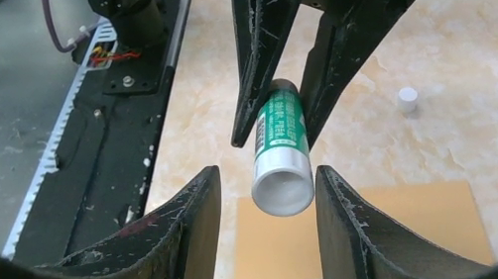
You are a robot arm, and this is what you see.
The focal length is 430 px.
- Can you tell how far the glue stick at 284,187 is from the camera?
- 13.3 centimetres.
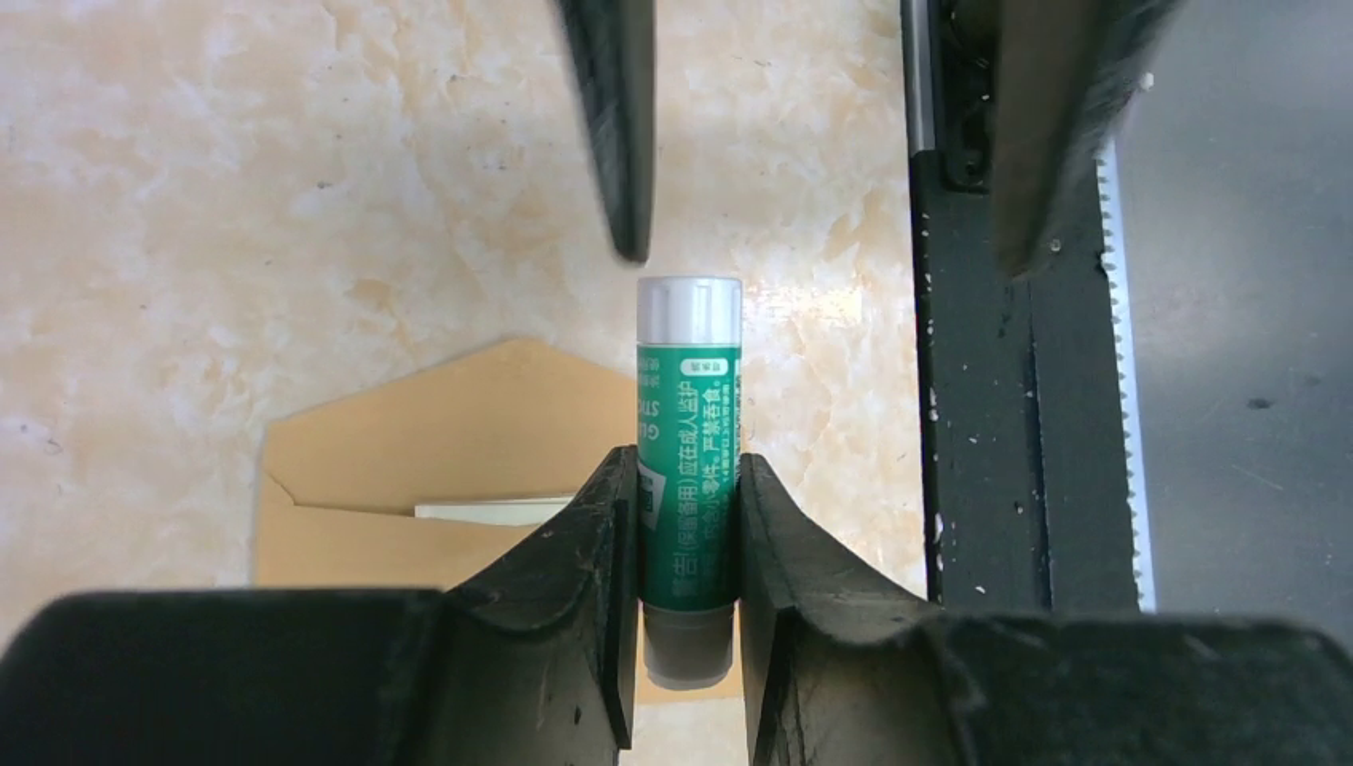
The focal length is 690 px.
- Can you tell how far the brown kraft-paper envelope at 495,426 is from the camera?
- 32.1 centimetres.
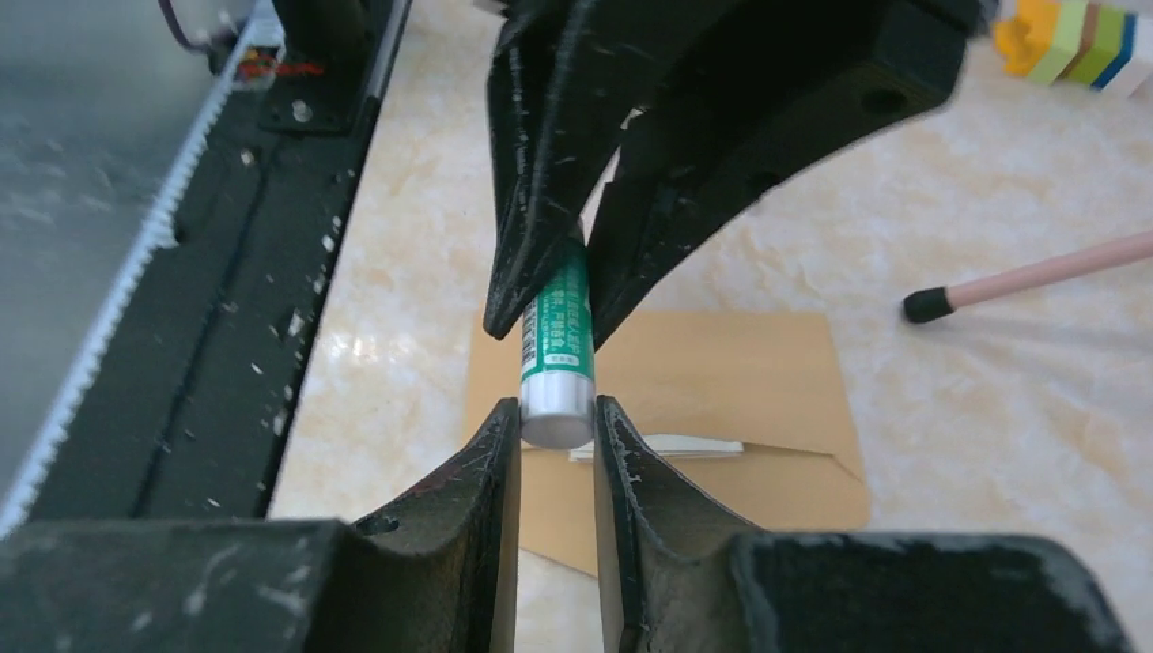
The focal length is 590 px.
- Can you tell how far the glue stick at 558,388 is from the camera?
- 14.0 centimetres.
